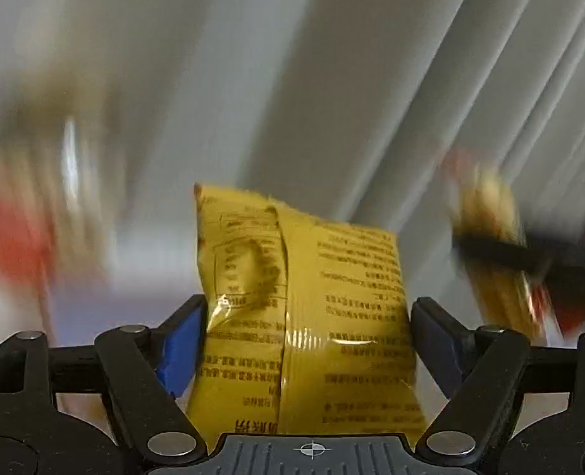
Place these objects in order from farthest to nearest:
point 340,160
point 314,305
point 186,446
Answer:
point 340,160 > point 314,305 > point 186,446

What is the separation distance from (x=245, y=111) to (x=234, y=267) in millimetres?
302

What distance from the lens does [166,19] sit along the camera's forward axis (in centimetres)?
31.4

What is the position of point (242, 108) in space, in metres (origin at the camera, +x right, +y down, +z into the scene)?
(-0.045, -0.113, 0.404)

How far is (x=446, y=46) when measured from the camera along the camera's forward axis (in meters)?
0.378

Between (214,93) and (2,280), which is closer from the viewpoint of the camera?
(2,280)

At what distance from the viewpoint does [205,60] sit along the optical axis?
0.346m

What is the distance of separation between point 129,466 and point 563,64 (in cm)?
58.3

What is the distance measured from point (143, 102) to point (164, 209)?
11.5 centimetres

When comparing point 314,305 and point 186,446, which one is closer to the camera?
point 186,446

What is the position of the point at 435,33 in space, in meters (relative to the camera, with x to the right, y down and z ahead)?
(0.117, -0.167, 0.350)

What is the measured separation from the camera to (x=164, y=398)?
75 mm

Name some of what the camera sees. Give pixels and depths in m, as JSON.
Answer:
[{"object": "yellow snack bag", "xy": [303, 319], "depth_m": 0.126}, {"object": "smeared jar", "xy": [50, 186], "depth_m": 0.298}]

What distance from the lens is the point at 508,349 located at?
8.7cm

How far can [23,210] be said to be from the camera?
0.954ft

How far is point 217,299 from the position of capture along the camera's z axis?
0.128 m

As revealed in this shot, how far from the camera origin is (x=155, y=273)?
1.029 feet

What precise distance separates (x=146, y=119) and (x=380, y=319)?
0.294 metres
